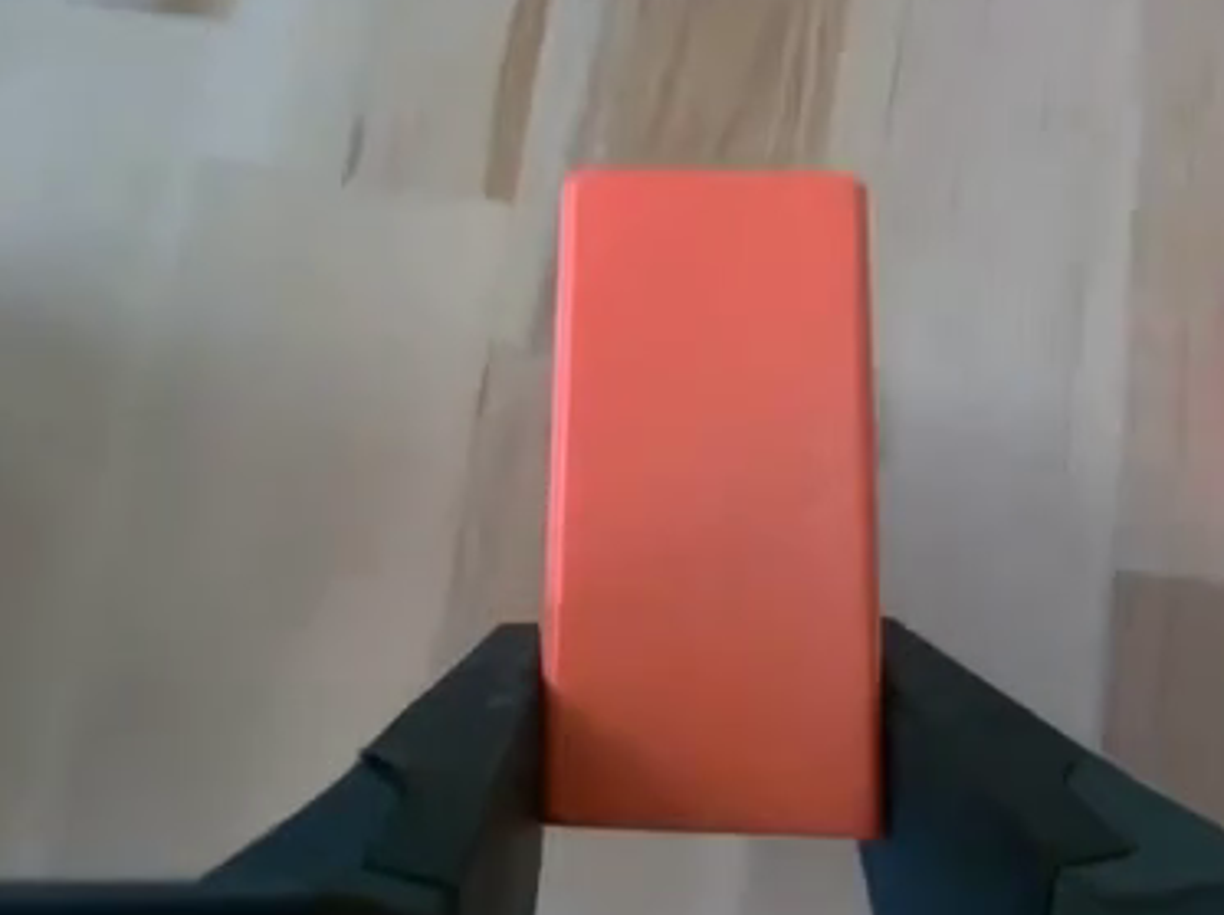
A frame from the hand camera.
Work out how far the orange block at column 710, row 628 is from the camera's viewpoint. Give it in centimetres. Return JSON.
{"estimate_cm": 9.1}
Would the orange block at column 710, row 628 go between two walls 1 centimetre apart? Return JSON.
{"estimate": false}
